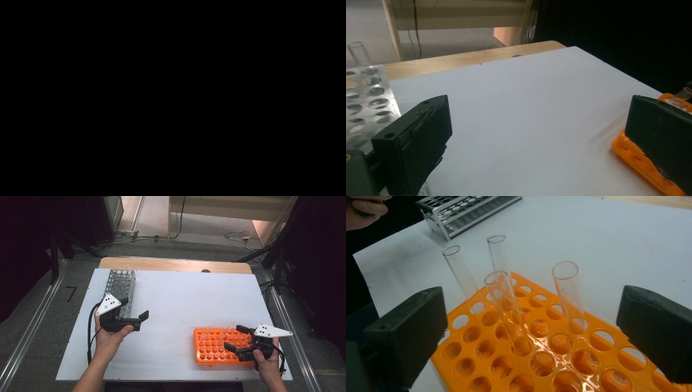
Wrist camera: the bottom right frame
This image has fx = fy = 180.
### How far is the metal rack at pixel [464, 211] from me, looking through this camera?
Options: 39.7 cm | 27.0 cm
39.7 cm

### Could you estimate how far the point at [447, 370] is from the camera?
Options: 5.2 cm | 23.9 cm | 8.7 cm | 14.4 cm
14.4 cm

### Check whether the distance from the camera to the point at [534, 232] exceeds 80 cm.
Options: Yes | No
No

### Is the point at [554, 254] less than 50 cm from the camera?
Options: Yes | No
Yes

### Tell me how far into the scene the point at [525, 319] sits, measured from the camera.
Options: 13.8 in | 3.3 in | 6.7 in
6.7 in

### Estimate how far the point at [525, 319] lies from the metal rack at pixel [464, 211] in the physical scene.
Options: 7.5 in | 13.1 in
13.1 in

